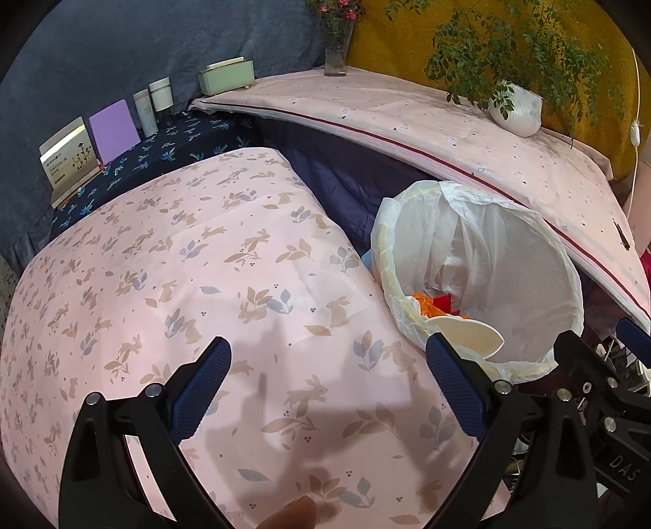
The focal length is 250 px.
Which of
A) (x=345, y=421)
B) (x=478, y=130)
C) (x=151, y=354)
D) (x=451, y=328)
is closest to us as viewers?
(x=345, y=421)

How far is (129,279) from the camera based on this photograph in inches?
8.40

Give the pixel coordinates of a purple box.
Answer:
(112, 130)

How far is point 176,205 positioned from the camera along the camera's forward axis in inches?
11.58

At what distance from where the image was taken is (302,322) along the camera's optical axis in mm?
185

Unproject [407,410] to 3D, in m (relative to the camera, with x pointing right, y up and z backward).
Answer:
(0.053, -0.096, -0.138)

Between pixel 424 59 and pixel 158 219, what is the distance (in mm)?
1047

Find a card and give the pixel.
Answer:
[68,156]

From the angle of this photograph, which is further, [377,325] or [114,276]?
[114,276]

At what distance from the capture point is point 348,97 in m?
0.523

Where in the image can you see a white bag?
[570,293]

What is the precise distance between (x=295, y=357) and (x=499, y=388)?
135mm

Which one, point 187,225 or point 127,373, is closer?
point 127,373

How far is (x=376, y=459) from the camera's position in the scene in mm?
120

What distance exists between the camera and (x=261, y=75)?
0.843m

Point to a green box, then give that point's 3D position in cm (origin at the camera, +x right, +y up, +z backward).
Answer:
(226, 76), at (-34.2, 64.3, -62.7)

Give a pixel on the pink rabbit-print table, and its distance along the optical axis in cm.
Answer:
[162, 285], 20.9 cm

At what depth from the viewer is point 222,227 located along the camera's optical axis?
0.847ft

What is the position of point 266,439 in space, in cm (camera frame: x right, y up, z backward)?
(-3.9, -11.3, -13.0)

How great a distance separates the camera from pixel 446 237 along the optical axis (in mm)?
323

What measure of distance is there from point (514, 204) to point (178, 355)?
406 millimetres

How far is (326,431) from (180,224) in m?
0.272
